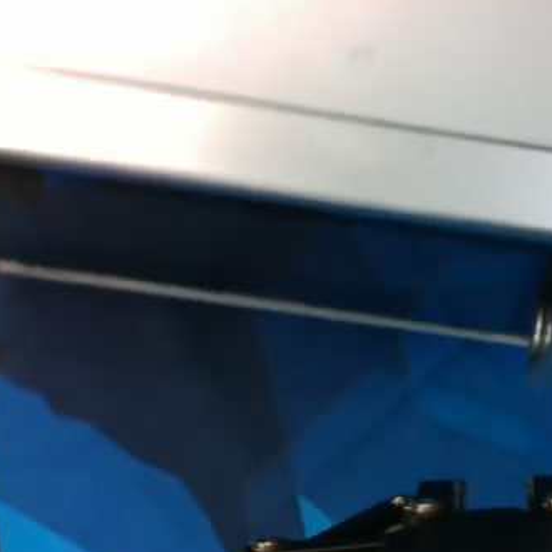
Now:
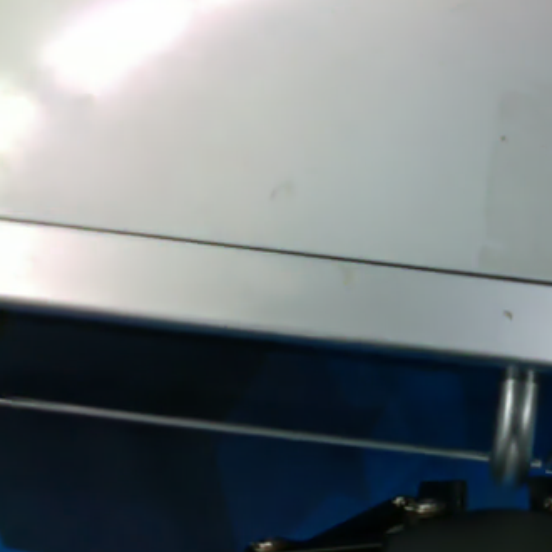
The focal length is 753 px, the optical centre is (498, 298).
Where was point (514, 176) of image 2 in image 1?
out of view
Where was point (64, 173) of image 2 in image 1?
[134, 31]
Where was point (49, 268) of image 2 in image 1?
[125, 131]
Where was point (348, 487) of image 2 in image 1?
[388, 365]
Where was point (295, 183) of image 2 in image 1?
[372, 48]
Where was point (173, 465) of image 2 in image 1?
[217, 339]
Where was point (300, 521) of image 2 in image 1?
[341, 395]
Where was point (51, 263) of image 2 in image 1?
[127, 126]
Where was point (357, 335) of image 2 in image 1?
[437, 208]
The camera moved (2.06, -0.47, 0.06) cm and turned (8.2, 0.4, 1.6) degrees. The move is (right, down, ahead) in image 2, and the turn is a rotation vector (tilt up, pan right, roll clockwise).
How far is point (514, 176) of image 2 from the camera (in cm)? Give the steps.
Same point in image 1: out of view, so can't triangulate
Depth by eye ~ 22.6 cm
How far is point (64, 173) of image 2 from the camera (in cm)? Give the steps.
Same point in image 1: (134, 31)
Lens distortion: small
With the camera's turn undone = (134, 31) rotated by (-8.2, -0.4, -1.6) degrees = (136, 156)
Shift in x = 136 - 64 = 72 px
Pixels from centre = 136 - 498 = -362 px
Depth = (focal length * move right - pixels from centre * move ahead) / shift = (753 * 2.06 - (-362) * 0.06) / 72 = (1551.18 - (-21.72)) / 72 = 1572.9 / 72 = 21.8 cm
